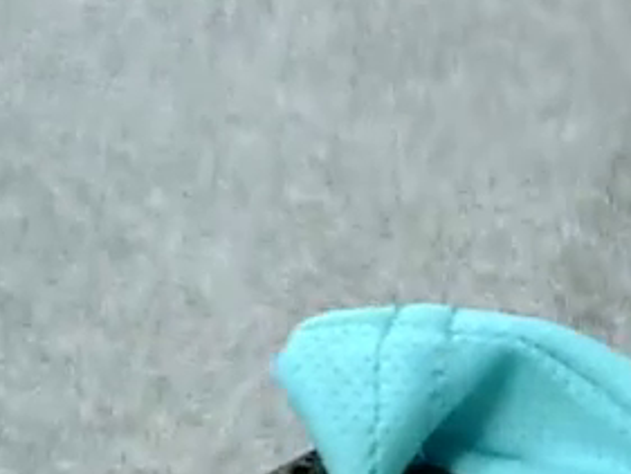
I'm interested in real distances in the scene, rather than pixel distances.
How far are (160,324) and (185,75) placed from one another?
0.437 ft

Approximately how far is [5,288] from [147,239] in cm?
6.7

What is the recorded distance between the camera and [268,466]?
40.7 cm

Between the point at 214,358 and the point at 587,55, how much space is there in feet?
0.721

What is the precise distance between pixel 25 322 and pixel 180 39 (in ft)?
0.529

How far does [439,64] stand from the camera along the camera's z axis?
489 millimetres

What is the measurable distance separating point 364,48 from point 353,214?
93 millimetres

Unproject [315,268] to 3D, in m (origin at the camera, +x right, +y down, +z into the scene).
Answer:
(0.000, 0.014, 0.450)

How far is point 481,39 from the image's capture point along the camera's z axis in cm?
49.0

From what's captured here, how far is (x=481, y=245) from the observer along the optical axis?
1.429 feet

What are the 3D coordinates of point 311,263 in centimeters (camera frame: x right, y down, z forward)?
(-0.2, 1.2, 45.1)

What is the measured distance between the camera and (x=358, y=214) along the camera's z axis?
45.9cm

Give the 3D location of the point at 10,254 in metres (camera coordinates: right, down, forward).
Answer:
(-0.140, 0.009, 0.485)

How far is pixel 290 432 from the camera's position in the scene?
0.413 metres

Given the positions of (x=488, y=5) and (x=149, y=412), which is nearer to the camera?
(x=149, y=412)

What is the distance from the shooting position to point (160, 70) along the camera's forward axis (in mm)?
519

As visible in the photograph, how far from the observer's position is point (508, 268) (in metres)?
0.426

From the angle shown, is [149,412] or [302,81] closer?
[149,412]

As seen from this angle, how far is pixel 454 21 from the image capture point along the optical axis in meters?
0.499

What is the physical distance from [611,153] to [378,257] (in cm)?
11.2

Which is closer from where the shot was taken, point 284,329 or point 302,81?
point 284,329
